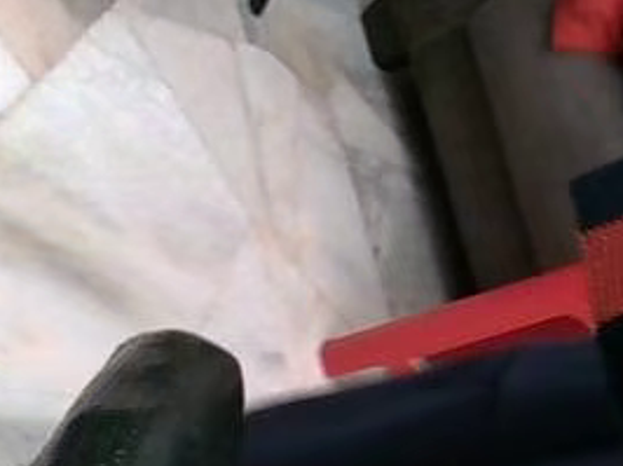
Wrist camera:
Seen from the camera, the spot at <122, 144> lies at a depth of 116.8 cm.
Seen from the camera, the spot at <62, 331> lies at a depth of 98.3 cm.
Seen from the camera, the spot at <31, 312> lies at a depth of 96.4 cm.
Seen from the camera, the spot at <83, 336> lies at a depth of 100.2 cm.
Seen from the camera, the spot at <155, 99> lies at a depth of 125.3 cm.
